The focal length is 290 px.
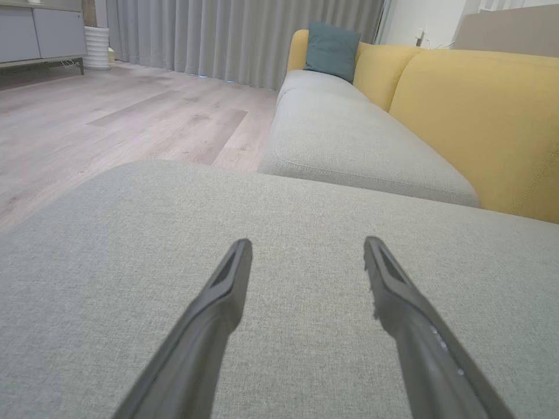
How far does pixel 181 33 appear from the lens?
338.1cm

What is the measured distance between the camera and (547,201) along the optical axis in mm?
590

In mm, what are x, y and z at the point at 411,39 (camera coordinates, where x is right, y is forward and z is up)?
(1048, 2202, 1362)

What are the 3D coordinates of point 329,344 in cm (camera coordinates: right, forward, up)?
(3.8, 21.2, -10.4)

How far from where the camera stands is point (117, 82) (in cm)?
256.8

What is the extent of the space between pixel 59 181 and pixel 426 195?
3.991 feet

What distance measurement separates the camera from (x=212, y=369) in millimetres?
67

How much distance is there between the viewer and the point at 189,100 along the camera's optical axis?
2.409m

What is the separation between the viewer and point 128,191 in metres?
0.380

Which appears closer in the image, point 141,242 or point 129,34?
point 141,242

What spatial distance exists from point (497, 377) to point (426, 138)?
3.495 ft

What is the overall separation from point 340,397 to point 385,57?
6.656 feet

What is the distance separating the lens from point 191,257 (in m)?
0.277

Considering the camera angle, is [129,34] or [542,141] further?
[129,34]

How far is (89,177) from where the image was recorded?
113.0 cm

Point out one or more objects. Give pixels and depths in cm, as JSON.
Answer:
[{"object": "sofa before grey curtains", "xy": [236, 35], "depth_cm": 335.1}, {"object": "teal pillow", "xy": [333, 49], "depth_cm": 250.2}]

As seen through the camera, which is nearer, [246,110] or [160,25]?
[246,110]

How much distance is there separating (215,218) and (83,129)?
1565mm
